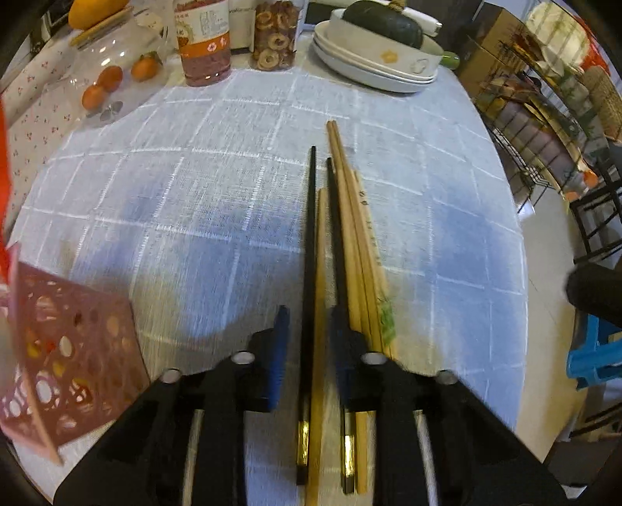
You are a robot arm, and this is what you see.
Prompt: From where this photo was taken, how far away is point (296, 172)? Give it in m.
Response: 0.18 m

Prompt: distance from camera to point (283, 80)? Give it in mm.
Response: 217 mm

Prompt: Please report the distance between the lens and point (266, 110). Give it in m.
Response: 0.19 m

